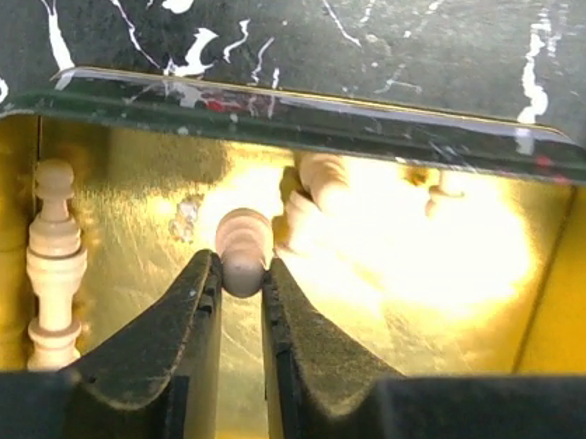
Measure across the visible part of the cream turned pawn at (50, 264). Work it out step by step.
Actual size ~ 1.7 cm
Edges: (27, 264), (86, 264)
Size in the image = 86 - 27 = 59 px
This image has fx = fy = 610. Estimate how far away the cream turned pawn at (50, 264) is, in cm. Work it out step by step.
Depth = focal length * actual size / size in the image = 610 * 1.7 / 59 = 17.6 cm
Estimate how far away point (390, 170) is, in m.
0.190
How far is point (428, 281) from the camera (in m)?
0.203
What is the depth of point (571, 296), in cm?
18.8
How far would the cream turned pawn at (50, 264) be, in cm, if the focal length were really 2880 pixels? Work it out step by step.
Depth = focal length * actual size / size in the image = 2880 * 1.7 / 59 = 83.0 cm
